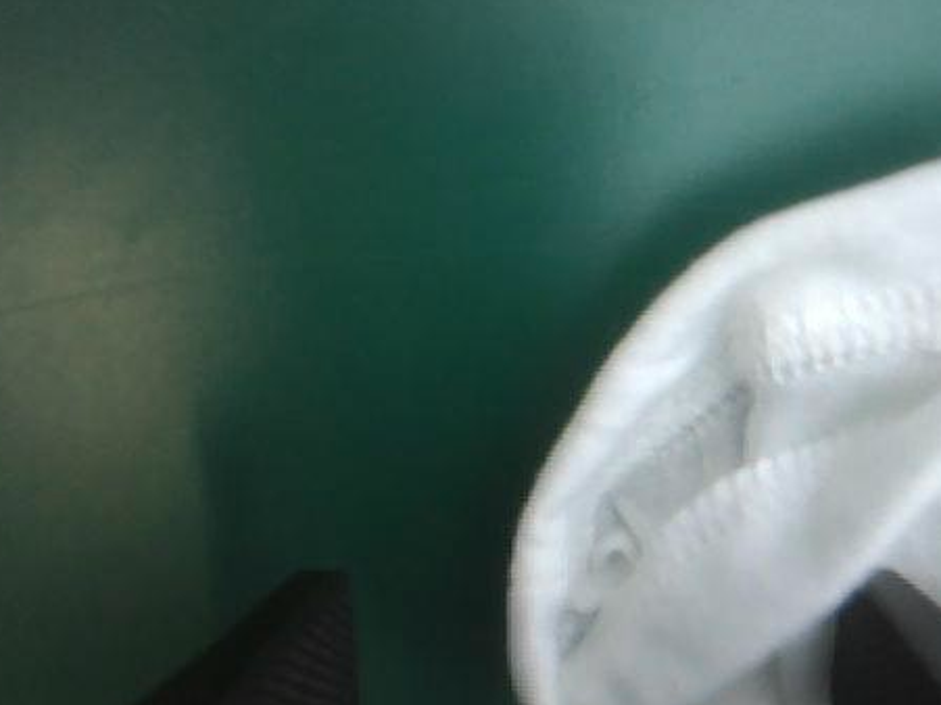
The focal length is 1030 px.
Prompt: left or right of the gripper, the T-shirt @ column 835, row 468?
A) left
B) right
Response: B)

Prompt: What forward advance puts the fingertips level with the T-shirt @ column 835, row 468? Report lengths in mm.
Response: 7 millimetres

